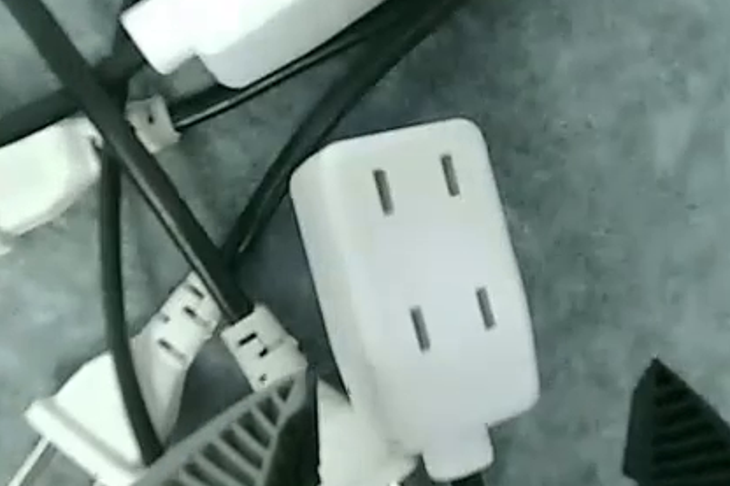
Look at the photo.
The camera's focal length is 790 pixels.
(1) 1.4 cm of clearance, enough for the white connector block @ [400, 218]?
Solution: No
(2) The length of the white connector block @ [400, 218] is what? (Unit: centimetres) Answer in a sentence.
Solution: In the real world, the longest dimension of the white connector block @ [400, 218] is about 5.6 cm.
